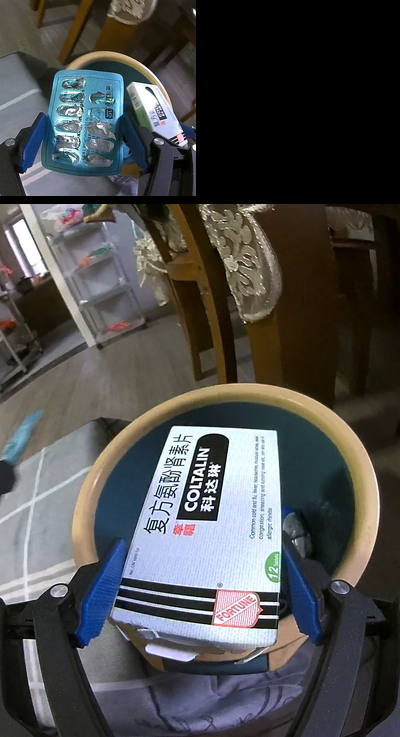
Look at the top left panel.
For my lab report, what is the width of the empty blue blister pack at (84, 123)?
approximately 61 mm
Where along the depth axis is the empty blue blister pack at (84, 123), counting from the camera?
approximately 110 mm
